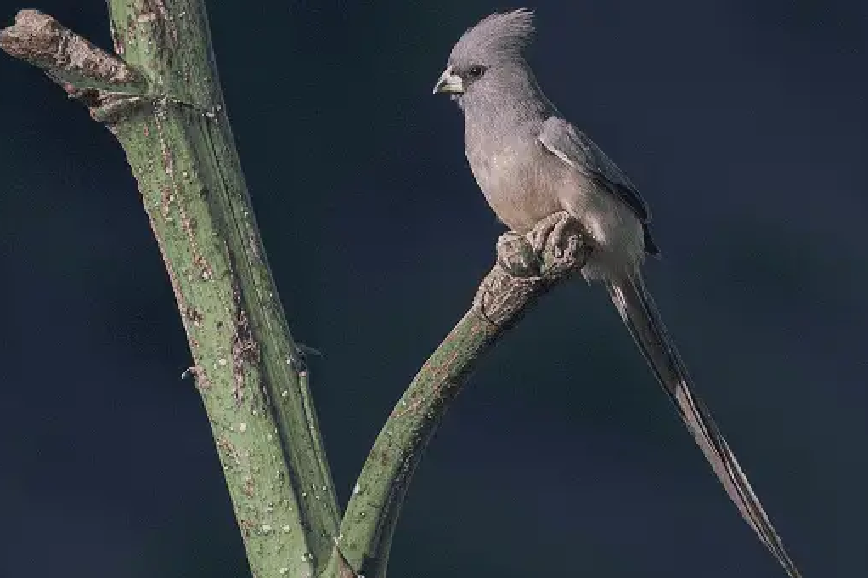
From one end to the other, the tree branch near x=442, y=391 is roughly 0.155 metres.
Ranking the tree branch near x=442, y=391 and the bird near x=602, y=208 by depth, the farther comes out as the bird.
